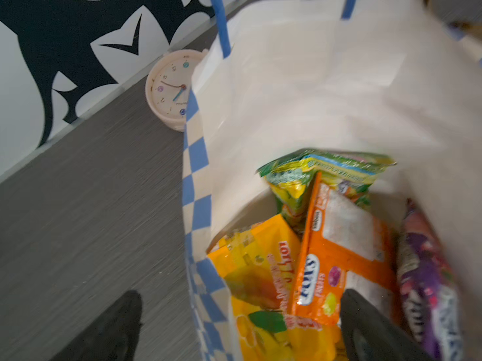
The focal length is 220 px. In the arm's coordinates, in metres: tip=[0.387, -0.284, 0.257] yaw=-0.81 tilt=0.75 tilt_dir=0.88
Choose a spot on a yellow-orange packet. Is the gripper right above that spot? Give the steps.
Yellow-orange packet: pixel (256, 262)
Spot straight below the gripper: (236, 305)
Offset right in the image ≈ 0.005 m
Offset up in the image ≈ 0.005 m
Image right, in the arm's axes = (cos(yaw), sin(yaw)) = (cos(-0.81), sin(-0.81)) = (0.689, -0.724)
Image up, in the arm's axes = (-sin(yaw), cos(yaw)) = (0.724, 0.689)
Move = offset right × image right + offset up × image up = 0.005 × (0.689, -0.724) + 0.005 × (0.724, 0.689) = (0.007, 0.000) m
Target = tip + move = (0.387, -0.284) + (0.007, 0.000) = (0.394, -0.284) m
Distance to move = √(0.007² + 0.000²) = 0.007 m
Lined up (within 0.02 m)? 0.007 < 0.02, so yes
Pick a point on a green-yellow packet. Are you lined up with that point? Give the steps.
Green-yellow packet: pixel (297, 180)
Spot straight below the gripper: (236, 305)
Offset right in the image ≈ 0.053 m
Offset up in the image ≈ 0.088 m
Image right, in the arm's axes = (cos(yaw), sin(yaw)) = (cos(-0.81), sin(-0.81)) = (0.689, -0.724)
Image up, in the arm's axes = (-sin(yaw), cos(yaw)) = (0.724, 0.689)
Move = offset right × image right + offset up × image up = 0.053 × (0.689, -0.724) + 0.088 × (0.724, 0.689) = (0.100, 0.022) m
Target = tip + move = (0.387, -0.284) + (0.100, 0.022) = (0.487, -0.262) m
Distance to move = √(0.100² + 0.022²) = 0.102 m
Lined up (within 0.02 m)? 0.102 ≥ 0.02, so no
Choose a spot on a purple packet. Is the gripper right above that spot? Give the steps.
Purple packet: pixel (427, 279)
Spot straight below the gripper: (236, 305)
Offset right in the image ≈ 0.144 m
Offset up in the image ≈ -0.004 m
Image right, in the arm's axes = (cos(yaw), sin(yaw)) = (cos(-0.81), sin(-0.81)) = (0.689, -0.724)
Image up, in the arm's axes = (-sin(yaw), cos(yaw)) = (0.724, 0.689)
Move = offset right × image right + offset up × image up = 0.144 × (0.689, -0.724) + (-0.004) × (0.724, 0.689) = (0.096, -0.107) m
Target = tip + move = (0.387, -0.284) + (0.096, -0.107) = (0.483, -0.391) m
Distance to move = √(0.096² + (-0.107)²) = 0.144 m
Lined up (within 0.02 m)? 0.144 ≥ 0.02, so no
